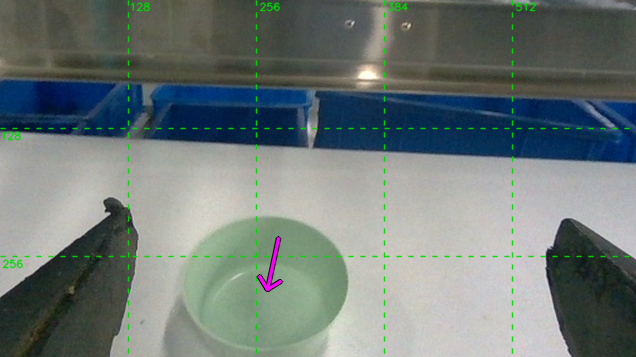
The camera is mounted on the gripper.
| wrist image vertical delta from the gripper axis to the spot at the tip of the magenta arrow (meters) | 0.25 down |
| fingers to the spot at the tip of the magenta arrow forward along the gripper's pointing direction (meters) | 0.20 |
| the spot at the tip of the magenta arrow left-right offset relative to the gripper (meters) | 0.04 to the left |
